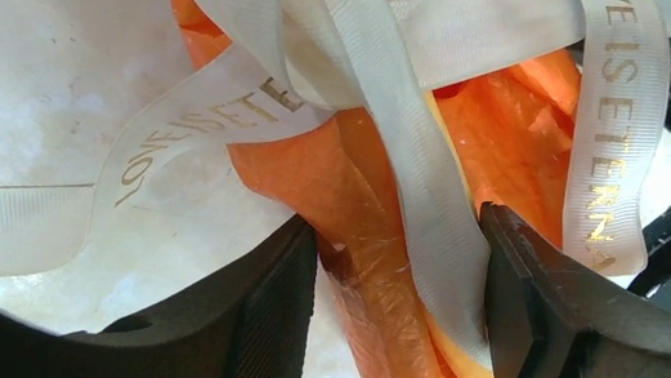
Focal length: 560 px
**Which way, and how far, should the hand shift sideways to be centered on the orange paper near [502, 96] in inches? Round it.**
1 right

